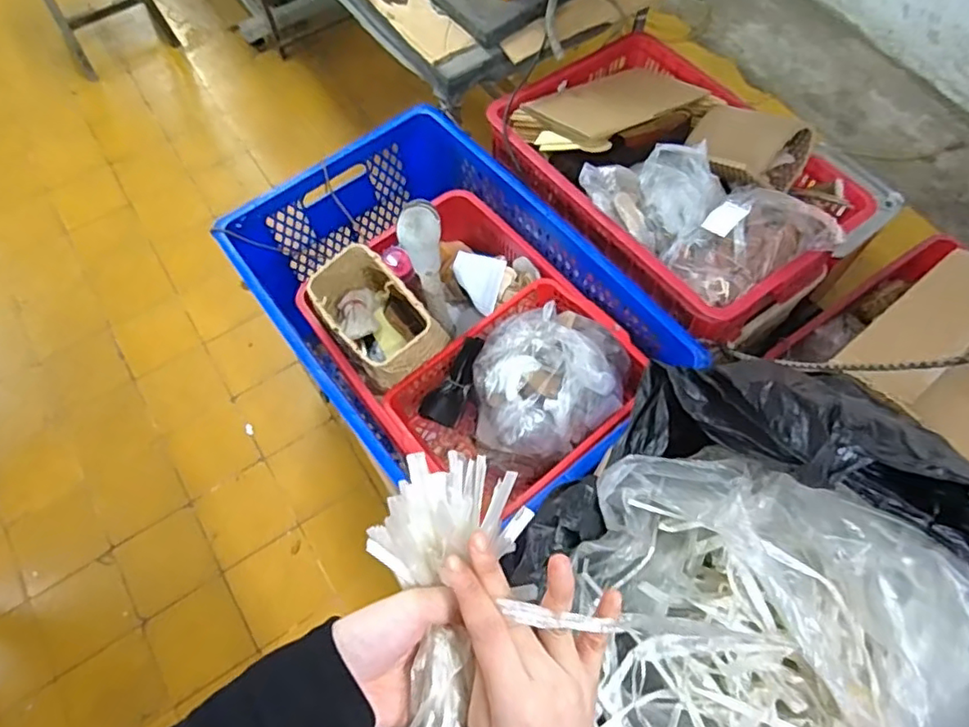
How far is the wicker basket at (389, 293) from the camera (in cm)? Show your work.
Edges: (328, 260), (413, 371)
Real span ≈ 25.8 cm
Span in pixels = √((413 − 328)² + (371 − 260)²) = 140 px
Focal length ≈ 610 px
Distance = focal length × real span ÷ span in pixels = 610 × 25.8 ÷ 140 = 112.4 cm
